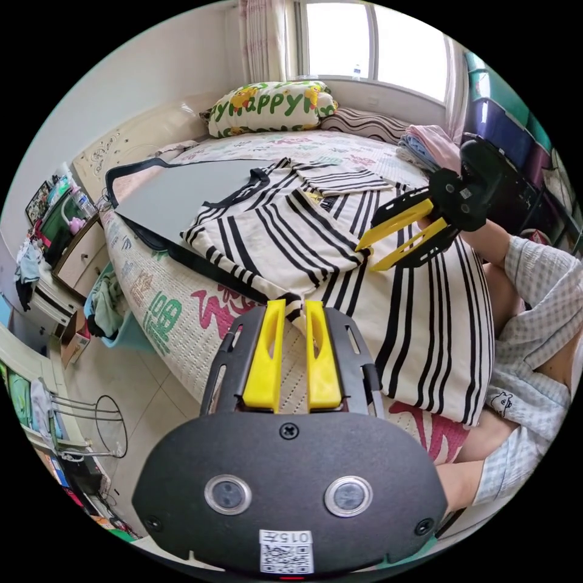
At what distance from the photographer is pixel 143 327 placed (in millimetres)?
245

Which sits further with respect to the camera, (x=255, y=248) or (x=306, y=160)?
(x=306, y=160)

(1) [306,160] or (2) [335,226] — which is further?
(1) [306,160]

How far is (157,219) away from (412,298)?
2.020 ft

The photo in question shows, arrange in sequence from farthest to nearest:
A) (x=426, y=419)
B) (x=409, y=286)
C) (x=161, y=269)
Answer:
(x=161, y=269)
(x=409, y=286)
(x=426, y=419)

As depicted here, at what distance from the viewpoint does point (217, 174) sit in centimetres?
47.1

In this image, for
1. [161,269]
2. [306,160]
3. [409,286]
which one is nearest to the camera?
[409,286]

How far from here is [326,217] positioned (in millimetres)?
284

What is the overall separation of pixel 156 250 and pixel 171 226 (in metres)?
0.069

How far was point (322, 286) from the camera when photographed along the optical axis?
224 mm

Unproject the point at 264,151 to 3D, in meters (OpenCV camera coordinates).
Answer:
(-0.138, -0.656, 0.597)

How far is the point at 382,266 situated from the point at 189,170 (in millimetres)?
899

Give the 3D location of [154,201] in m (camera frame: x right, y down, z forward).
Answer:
(-0.524, -0.355, 0.443)

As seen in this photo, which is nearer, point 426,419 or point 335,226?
point 426,419

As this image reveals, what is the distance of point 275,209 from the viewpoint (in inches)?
11.93

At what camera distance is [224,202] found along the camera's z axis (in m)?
0.339

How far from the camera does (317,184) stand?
0.357m

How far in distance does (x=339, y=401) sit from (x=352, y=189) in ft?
1.384

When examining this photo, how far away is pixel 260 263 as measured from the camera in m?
0.245

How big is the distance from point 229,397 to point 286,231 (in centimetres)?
26.4

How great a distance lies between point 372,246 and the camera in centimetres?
25.0

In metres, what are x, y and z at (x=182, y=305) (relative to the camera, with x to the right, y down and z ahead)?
(-0.177, 0.013, 0.234)

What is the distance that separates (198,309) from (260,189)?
30.1cm
